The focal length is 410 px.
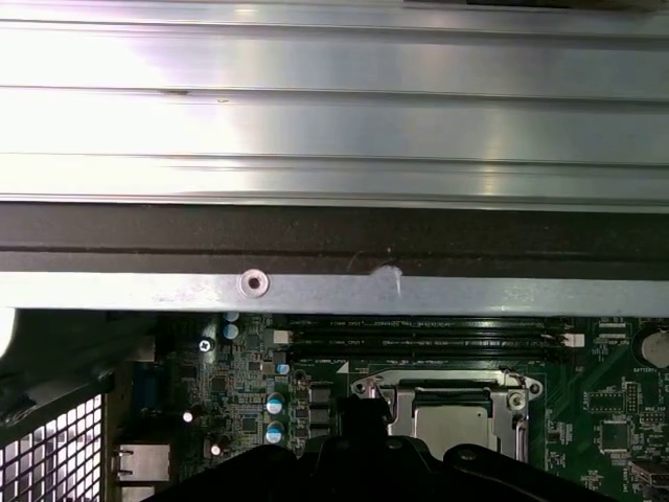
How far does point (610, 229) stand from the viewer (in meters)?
0.072

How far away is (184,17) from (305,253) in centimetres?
23.7

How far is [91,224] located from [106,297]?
0.013 m

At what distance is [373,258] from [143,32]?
0.246 meters

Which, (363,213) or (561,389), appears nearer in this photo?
(363,213)

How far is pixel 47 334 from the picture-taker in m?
0.098

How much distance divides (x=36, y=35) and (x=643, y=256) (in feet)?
1.023

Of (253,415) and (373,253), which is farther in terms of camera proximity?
(253,415)

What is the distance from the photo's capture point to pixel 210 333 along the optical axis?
0.218 meters

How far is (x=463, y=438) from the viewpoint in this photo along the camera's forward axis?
0.694ft

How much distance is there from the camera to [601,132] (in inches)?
9.69

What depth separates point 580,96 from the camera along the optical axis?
0.247 m

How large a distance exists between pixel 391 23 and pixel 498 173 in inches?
4.34

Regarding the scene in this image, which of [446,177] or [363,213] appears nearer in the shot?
[363,213]

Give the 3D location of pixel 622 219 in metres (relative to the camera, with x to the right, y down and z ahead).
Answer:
(0.051, -0.007, 0.072)

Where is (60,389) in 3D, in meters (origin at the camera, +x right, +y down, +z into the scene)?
(-0.085, 0.041, 0.127)

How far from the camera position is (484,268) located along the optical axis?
72mm

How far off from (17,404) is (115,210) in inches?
2.79

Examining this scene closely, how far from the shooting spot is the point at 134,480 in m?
0.187

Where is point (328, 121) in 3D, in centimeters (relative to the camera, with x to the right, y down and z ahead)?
(-0.3, -8.0, 24.5)

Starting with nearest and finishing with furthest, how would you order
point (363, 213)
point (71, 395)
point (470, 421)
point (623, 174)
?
point (363, 213) < point (71, 395) < point (470, 421) < point (623, 174)

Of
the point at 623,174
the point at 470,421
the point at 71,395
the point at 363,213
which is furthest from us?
the point at 623,174

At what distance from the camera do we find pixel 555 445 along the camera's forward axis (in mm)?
221
